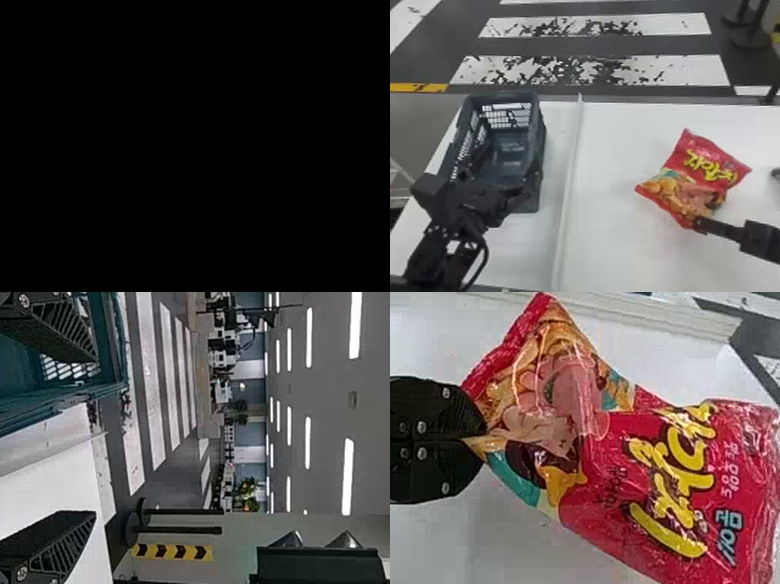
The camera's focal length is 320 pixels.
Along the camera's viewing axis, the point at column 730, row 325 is 0.556 meters out.
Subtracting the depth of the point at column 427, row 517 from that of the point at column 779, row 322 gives 3.107 meters.
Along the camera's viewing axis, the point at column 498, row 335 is 0.373 meters out.
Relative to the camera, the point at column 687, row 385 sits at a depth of 0.434 meters.
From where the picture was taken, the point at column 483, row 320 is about 0.384 meters away.
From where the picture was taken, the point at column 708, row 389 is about 0.443 meters away.
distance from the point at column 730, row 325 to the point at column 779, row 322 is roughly 3.439 meters
